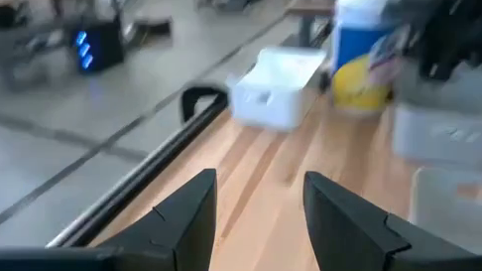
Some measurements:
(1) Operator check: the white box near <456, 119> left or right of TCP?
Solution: Right!
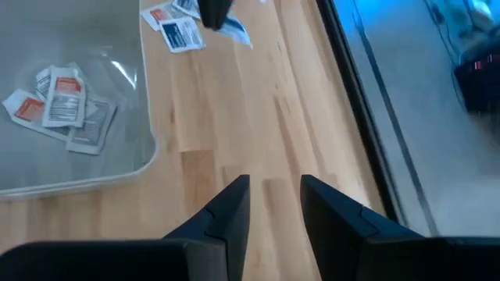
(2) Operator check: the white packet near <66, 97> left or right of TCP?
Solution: Left!
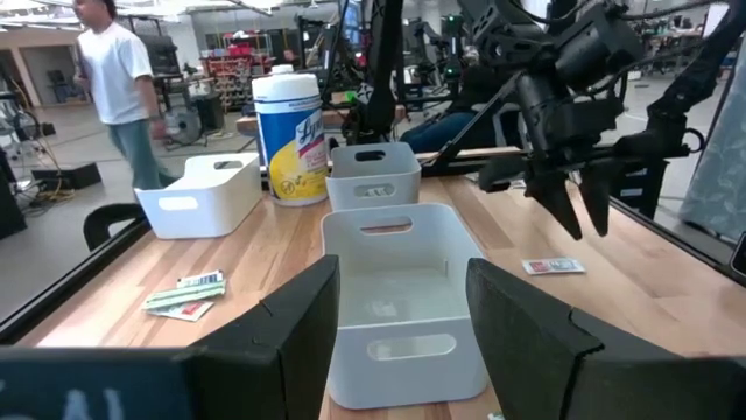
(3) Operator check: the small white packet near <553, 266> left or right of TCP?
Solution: Right!
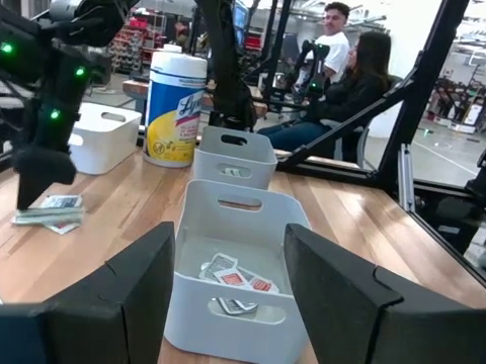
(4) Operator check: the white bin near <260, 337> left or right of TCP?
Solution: Right!
